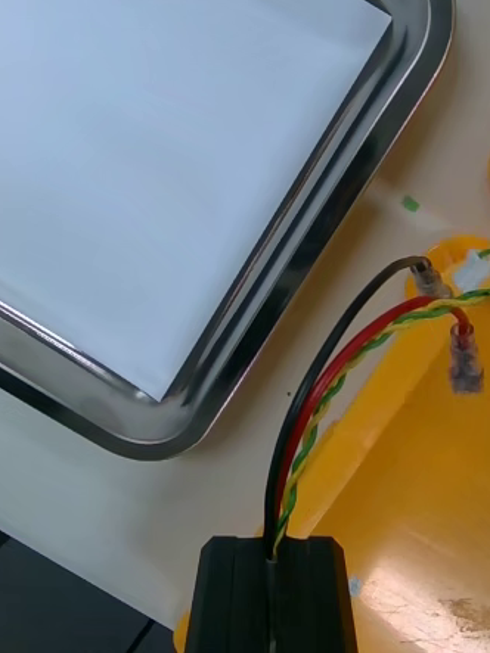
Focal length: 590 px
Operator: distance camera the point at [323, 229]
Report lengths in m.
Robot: Around 0.242 meters.
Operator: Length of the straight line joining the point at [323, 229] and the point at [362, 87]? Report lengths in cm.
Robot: Around 6.2 centimeters.
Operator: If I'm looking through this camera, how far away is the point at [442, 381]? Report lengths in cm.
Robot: Around 27.9 centimeters.
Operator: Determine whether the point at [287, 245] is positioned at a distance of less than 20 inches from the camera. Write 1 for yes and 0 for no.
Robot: 1
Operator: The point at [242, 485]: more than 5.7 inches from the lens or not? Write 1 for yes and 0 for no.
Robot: 1
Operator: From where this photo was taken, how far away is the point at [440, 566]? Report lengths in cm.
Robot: Around 31.4 centimeters.
